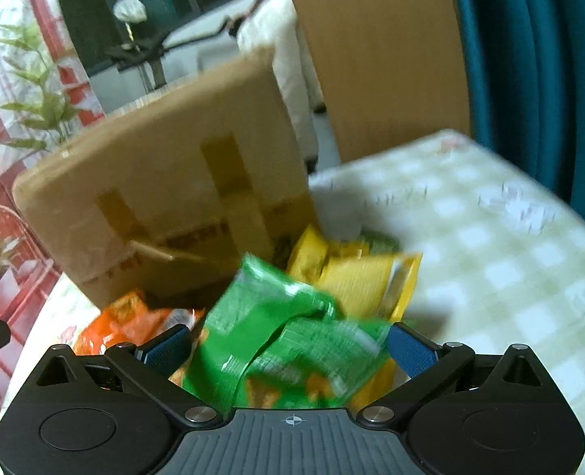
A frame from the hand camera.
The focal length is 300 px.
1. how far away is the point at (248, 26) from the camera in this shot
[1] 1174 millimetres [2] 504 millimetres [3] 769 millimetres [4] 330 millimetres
3
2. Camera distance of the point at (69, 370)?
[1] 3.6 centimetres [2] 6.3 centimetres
2
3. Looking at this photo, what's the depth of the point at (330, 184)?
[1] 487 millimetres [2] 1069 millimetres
1
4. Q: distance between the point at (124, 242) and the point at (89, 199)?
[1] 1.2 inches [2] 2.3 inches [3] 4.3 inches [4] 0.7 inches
2
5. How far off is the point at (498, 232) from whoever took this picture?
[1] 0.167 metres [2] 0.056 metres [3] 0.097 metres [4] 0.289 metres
4
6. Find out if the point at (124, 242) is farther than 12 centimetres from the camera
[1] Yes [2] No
1
